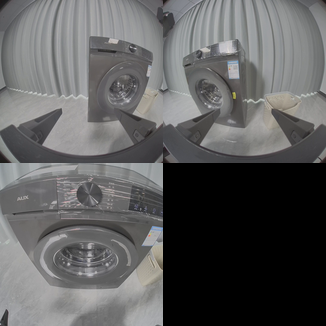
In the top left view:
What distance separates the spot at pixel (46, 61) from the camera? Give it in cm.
87.2 centimeters

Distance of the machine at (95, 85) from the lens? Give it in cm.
37.8 centimeters

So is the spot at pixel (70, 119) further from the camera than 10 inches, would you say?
yes

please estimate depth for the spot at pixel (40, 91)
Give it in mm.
1118 millimeters

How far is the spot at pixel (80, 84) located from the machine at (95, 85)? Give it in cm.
63.5 centimeters

